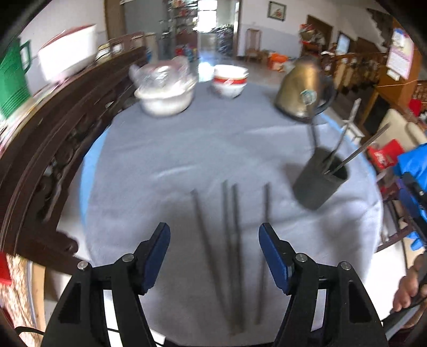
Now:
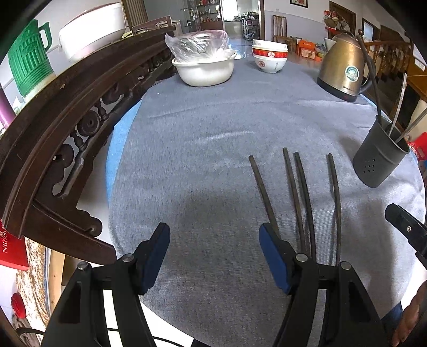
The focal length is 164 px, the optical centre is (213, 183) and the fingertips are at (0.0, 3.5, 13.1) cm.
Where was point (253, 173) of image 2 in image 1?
[194, 205]
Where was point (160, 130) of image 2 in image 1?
[123, 164]
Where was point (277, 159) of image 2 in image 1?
[217, 191]
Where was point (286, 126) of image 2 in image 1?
[231, 158]
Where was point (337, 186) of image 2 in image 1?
[270, 213]
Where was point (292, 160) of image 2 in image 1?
[229, 192]
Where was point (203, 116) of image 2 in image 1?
[159, 150]
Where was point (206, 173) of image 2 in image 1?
[158, 206]
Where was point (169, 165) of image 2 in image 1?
[129, 197]
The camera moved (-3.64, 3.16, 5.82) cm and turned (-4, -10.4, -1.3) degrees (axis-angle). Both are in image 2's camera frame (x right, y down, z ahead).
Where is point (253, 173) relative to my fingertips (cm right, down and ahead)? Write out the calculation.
Same point in image 1: (194, 205)
Lens distortion: small
Corrected for the turn = (194, 205) rotated by (4, 10.4, 1.3) degrees = (224, 193)
Parallax in x = 224 - 253 = -29 px
Pixels from centre = 224 - 213 = 11 px
Depth = (focal length × move right - pixels from centre × move ahead) / parallax = (164 × (-3.64) - 11 × 5.82) / (-29) = (-596.96 - 64.02) / (-29) = -660.98 / (-29) = 22.8 cm
Right of the camera ≈ 5.7 cm
Down from the camera ≈ -1.3 cm
Offset = (right, down, depth) - fingertips = (5.7, -1.3, 22.8) - (0.0, 3.5, 13.1) = (5.7, -4.8, 9.7) cm
Would closing now pinch that exact spot? no
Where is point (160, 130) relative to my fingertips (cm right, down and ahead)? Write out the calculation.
Same point in image 1: (123, 164)
Lens distortion: large, but it mostly cancels out here
Corrected for the turn = (123, 164) rotated by (4, 10.4, 1.3) degrees = (158, 153)
Parallax in y = 153 - 130 = 23 px
Pixels from centre = 153 - 183 = -30 px
Depth = (focal length × move down - pixels from centre × move ahead) / parallax = (164 × 3.16 - (-30) × 5.82) / 23 = (518.24 - (-174.6)) / 23 = 692.84 / 23 = 30.1 cm
Right of the camera ≈ -10.4 cm
Down from the camera ≈ -10.3 cm
Offset = (right, down, depth) - fingertips = (-10.4, -10.3, 30.1) - (0.0, 3.5, 13.1) = (-10.4, -13.8, 17.0) cm
Would closing now pinch that exact spot? no
